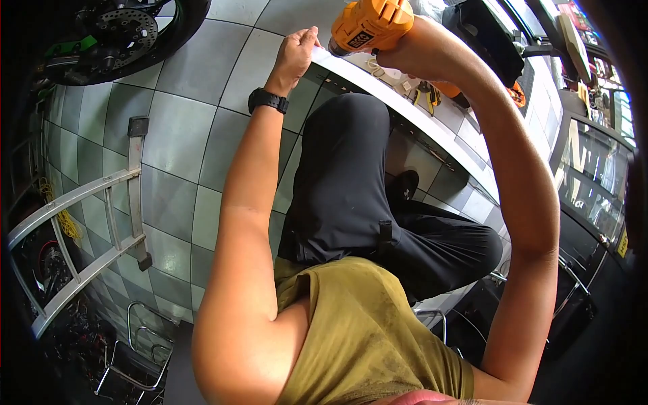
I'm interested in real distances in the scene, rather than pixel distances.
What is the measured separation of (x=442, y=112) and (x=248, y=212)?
2.609 feet

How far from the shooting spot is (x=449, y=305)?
4.918 ft

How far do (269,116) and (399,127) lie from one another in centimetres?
55.1

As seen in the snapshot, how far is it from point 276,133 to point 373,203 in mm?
212

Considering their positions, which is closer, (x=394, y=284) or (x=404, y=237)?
(x=394, y=284)

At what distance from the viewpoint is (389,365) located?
0.144 metres

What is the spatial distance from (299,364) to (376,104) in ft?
1.271

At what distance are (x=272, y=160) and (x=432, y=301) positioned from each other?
172.0 centimetres

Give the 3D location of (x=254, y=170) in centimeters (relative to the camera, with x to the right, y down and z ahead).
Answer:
(-11.0, -4.8, 30.9)

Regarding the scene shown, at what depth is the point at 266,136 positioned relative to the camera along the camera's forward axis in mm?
314

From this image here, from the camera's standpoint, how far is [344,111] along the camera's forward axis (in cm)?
32.3

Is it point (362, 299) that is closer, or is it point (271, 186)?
point (362, 299)

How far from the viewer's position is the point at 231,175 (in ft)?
1.007

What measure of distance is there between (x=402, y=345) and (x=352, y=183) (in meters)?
0.262

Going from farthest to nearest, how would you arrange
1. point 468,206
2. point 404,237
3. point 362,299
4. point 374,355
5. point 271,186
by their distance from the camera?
point 468,206, point 404,237, point 271,186, point 362,299, point 374,355

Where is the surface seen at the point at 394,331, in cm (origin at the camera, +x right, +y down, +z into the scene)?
(8.4, 15.7, 20.2)

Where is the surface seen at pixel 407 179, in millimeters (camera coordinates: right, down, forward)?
(327, -84, 777)

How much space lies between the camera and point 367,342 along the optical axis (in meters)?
0.170

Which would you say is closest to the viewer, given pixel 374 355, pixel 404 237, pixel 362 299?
pixel 374 355

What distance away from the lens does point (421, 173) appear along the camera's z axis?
80.4cm

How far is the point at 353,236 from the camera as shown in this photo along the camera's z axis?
1.282 feet

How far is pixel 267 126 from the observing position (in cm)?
31.2

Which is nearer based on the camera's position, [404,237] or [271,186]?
[271,186]
